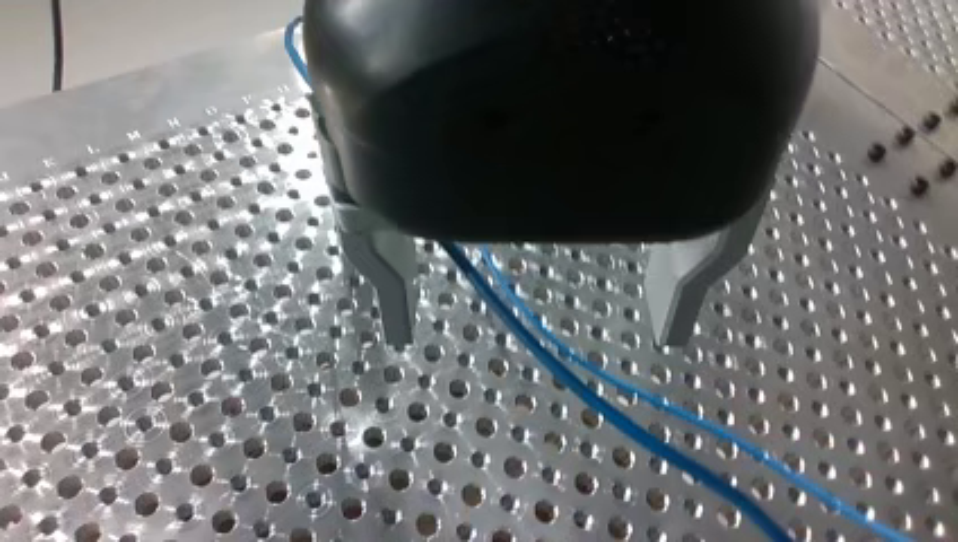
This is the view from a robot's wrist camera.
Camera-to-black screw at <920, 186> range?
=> about 39.2 cm
